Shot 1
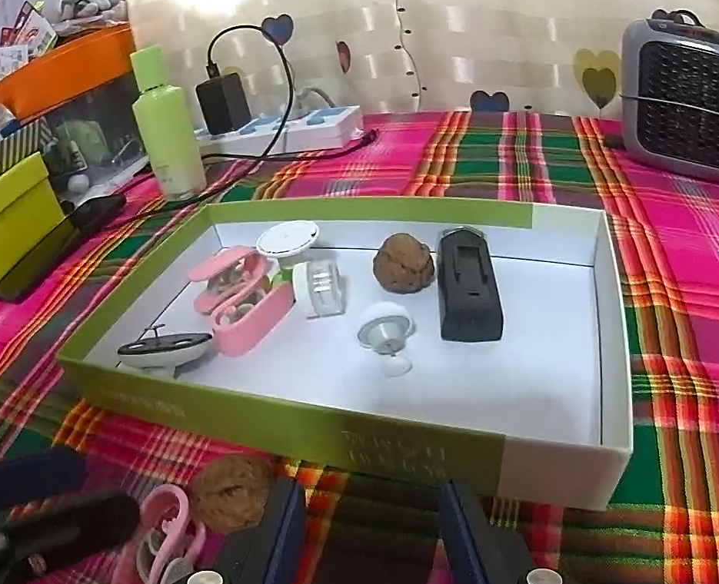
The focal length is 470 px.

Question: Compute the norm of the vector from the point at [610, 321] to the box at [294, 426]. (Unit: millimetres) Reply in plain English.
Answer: The straight-line distance between the point at [610, 321] and the box at [294, 426] is 129 millimetres.

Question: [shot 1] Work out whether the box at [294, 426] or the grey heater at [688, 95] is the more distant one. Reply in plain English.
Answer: Looking at the box at [294, 426] and the grey heater at [688, 95], the one further back is the grey heater.

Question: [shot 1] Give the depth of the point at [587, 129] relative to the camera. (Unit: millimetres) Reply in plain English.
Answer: Measured from the camera, the point at [587, 129] is 428 millimetres away.

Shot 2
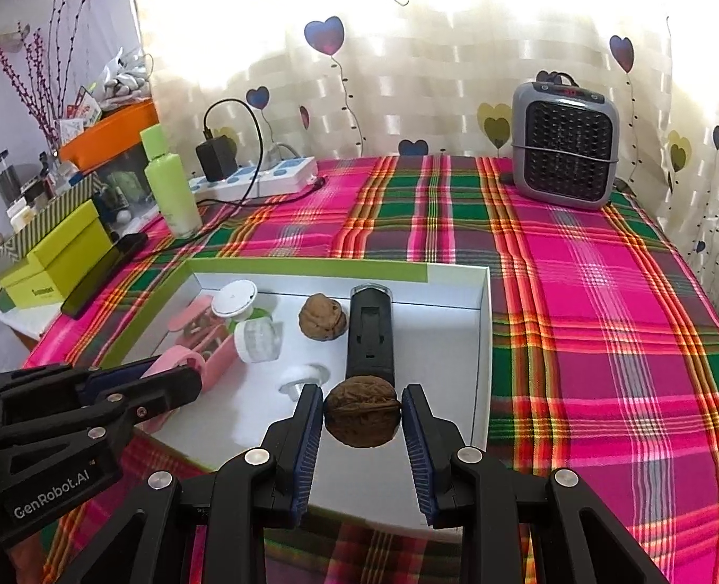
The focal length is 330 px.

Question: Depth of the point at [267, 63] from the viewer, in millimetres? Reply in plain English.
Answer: Looking through the camera, the point at [267, 63] is about 440 millimetres away.

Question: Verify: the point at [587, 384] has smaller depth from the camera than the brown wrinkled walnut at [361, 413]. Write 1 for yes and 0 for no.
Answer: 0

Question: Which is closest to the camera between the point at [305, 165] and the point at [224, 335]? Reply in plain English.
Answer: Looking at the point at [305, 165] and the point at [224, 335], what sits nearer the lens is the point at [224, 335].

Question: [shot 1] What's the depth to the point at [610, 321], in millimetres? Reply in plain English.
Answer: The distance from the camera to the point at [610, 321] comes out to 172 millimetres.

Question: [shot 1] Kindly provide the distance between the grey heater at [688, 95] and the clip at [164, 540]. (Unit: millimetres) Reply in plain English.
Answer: distance from the grey heater at [688, 95] to the clip at [164, 540] is roughly 434 millimetres

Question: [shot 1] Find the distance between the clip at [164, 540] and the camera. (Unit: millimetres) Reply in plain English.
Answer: The camera sees the clip at [164, 540] at a depth of 129 millimetres.

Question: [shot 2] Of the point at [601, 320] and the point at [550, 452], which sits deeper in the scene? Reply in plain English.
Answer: Of the point at [601, 320] and the point at [550, 452], the one farther from the camera is the point at [601, 320].

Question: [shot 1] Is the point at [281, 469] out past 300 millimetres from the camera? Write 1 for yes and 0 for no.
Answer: 0

